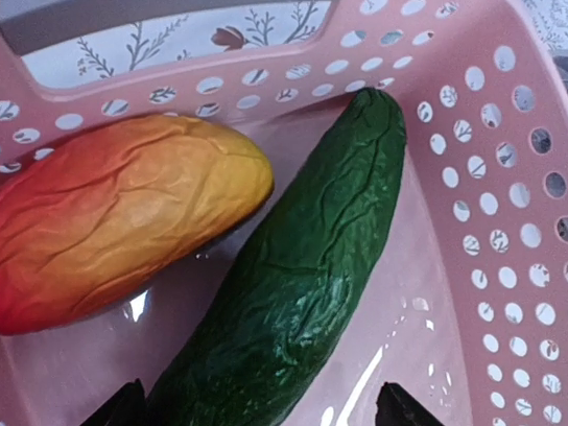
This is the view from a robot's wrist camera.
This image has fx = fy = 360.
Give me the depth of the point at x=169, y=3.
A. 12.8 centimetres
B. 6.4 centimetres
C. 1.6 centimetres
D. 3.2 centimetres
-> B. 6.4 centimetres
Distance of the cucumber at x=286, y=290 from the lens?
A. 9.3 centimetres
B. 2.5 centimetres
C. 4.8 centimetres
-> A. 9.3 centimetres
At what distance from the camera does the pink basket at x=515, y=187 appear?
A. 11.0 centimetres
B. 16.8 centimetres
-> A. 11.0 centimetres
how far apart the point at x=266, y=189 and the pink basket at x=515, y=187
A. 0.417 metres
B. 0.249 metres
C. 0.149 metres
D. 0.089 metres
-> D. 0.089 metres
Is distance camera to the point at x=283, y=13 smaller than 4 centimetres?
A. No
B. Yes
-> A. No
